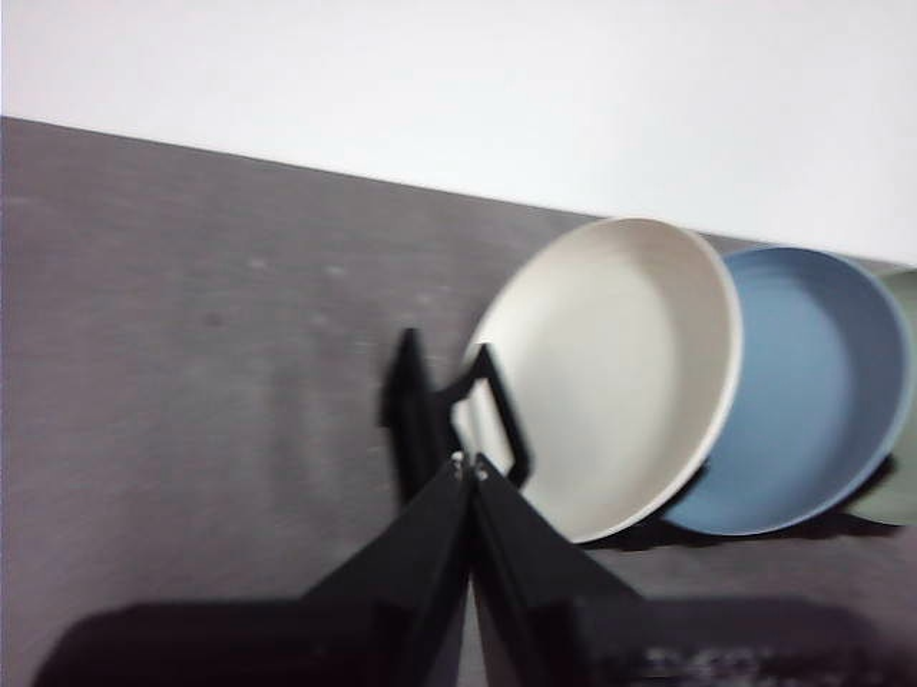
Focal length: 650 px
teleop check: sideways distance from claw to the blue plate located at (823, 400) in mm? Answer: 220 right
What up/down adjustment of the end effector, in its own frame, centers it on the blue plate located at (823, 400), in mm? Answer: 103 down
